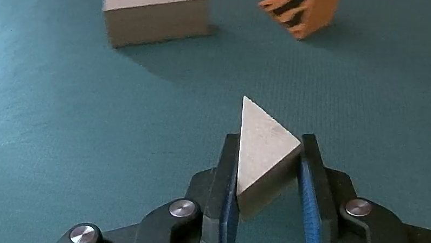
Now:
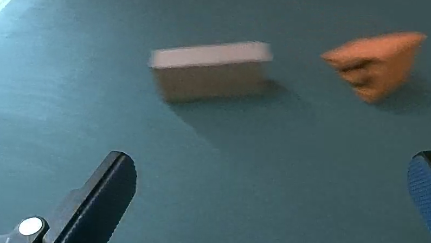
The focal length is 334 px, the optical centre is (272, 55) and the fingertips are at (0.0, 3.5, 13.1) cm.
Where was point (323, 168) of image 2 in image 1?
[267, 93]
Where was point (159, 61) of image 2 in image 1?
[113, 4]
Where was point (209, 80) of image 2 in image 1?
[159, 22]
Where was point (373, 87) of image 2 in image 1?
[305, 24]
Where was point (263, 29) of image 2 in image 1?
out of view
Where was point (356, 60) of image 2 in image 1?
out of view
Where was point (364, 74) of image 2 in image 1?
[296, 12]
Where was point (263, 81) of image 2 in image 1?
[207, 25]
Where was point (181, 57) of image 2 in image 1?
[133, 0]
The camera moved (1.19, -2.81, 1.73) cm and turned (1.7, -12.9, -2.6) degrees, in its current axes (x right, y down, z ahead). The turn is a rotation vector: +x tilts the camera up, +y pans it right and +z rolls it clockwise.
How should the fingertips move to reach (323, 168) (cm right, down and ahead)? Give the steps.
Same point in image 1: (267, 93)
Lens distortion: too large to triangulate
Depth ≈ 15.5 cm
Right of the camera ≈ 2.5 cm
Down from the camera ≈ 5.5 cm
Offset = (right, down, depth) - fingertips = (2.5, 5.5, 15.5) - (0.0, 3.5, 13.1) = (2.5, 2.0, 2.4) cm
Is that point where the fingertips would close? no
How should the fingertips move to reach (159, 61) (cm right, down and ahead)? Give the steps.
Same point in image 1: (113, 4)
Lens distortion: too large to triangulate
Depth ≈ 16.6 cm
Right of the camera ≈ -5.8 cm
Down from the camera ≈ 0.3 cm
Offset = (right, down, depth) - fingertips = (-5.8, 0.3, 16.6) - (0.0, 3.5, 13.1) = (-5.8, -3.2, 3.5) cm
Is that point where the fingertips would close? no
